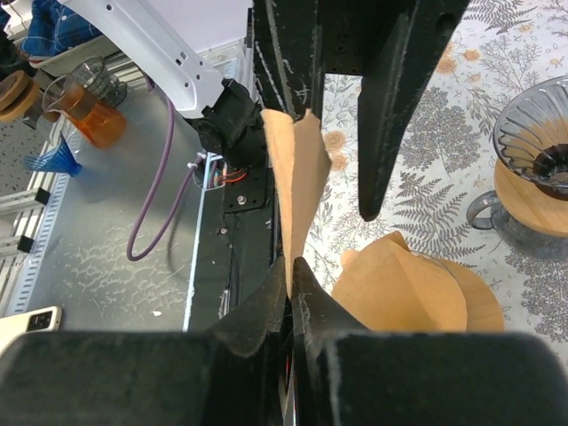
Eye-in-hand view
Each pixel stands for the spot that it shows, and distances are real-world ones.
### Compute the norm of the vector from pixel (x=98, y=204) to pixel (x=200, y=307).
33.4 cm

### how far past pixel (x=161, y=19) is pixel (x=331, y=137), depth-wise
16.0 cm

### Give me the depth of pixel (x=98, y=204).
72.9 cm

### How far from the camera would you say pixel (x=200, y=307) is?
54.1 cm

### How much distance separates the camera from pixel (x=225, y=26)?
77.6 cm

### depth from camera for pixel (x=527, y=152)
34.3 cm

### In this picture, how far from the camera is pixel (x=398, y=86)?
14.0 cm

